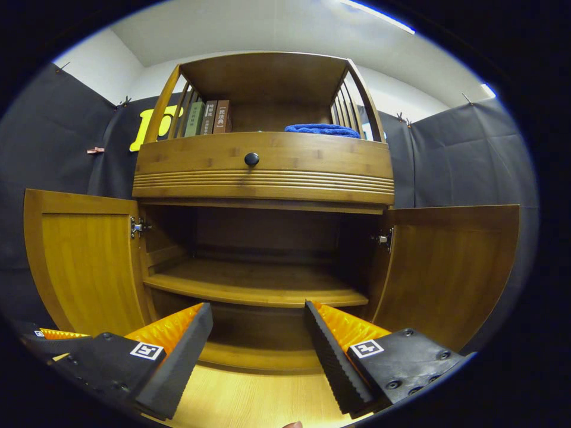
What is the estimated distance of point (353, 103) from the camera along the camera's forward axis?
0.512 metres

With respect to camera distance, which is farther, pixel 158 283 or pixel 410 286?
pixel 158 283

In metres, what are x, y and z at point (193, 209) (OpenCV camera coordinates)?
(-0.374, -0.022, 0.709)

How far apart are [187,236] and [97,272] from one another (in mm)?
467

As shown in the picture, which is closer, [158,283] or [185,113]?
[158,283]

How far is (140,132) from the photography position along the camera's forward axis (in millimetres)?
693

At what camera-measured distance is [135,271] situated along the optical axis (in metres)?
0.315

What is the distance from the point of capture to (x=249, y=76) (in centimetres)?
54.1

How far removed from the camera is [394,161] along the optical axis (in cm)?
103.2

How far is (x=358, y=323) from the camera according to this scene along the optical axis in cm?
9.5

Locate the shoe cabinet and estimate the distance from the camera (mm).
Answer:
(263,178), 334 mm

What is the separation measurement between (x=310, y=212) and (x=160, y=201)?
60.2cm

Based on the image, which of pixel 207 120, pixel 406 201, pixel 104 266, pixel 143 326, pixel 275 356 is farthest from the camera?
pixel 406 201

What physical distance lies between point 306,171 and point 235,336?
26.44 inches

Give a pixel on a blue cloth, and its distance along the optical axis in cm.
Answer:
(323, 129), 44.2 cm

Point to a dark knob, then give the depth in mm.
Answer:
[251,159], 319 mm

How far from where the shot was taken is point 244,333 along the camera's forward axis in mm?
582

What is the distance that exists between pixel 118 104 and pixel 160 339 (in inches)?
58.54

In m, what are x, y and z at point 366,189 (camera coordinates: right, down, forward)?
(0.157, -0.052, 0.343)

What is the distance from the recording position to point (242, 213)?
2.564 ft
